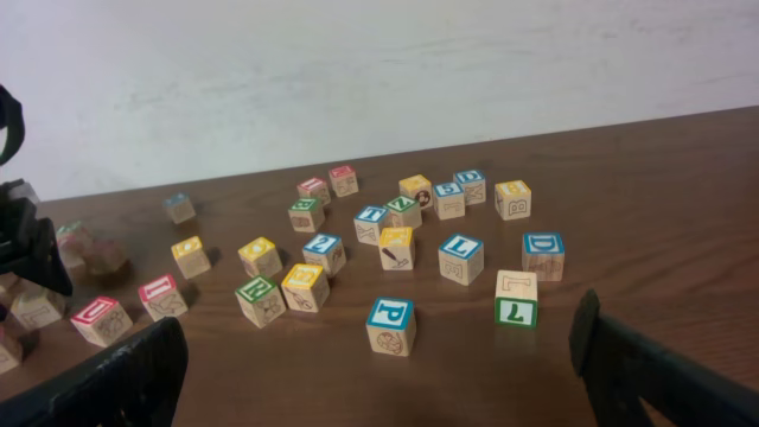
Query: Camera's view: is leftward or rightward the way to push the yellow-topped cube @ (396, 239) so it ends up touching the green block @ (515, 310)?
Result: rightward
Query: Which side of the green-faced cube @ (259, 295) is the yellow-topped cube @ (396, 239) not on, right or left?
Result: left
Query: If the green-faced cube @ (259, 295) is nudged a bit to the right in the camera view, does the horizontal gap between it and the green block @ (515, 310) shrink?
Result: yes
